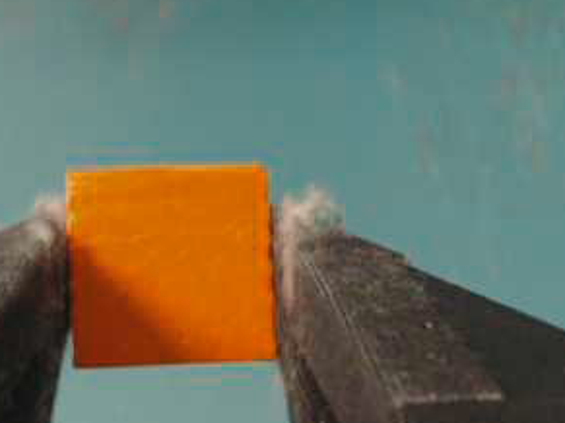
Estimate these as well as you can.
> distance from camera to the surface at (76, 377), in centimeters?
28.5cm
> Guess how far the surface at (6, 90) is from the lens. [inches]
11.3in
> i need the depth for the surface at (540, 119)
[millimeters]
301mm
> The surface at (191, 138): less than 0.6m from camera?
yes
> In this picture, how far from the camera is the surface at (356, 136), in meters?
0.296m
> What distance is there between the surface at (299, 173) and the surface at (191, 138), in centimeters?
2.6cm
